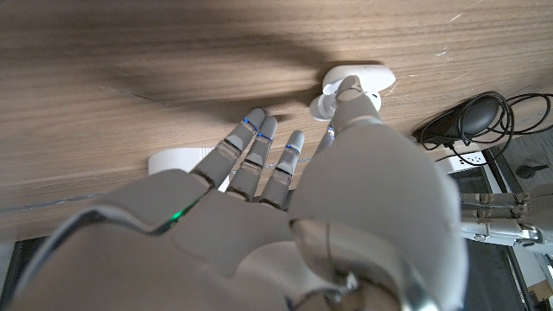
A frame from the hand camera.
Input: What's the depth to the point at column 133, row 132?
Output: 17.1 centimeters
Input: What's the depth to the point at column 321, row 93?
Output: 17.6 centimeters
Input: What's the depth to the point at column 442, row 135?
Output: 28.5 centimeters
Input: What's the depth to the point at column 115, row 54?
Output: 10.5 centimeters
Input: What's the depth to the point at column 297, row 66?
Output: 13.9 centimeters
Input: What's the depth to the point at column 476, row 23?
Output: 13.7 centimeters
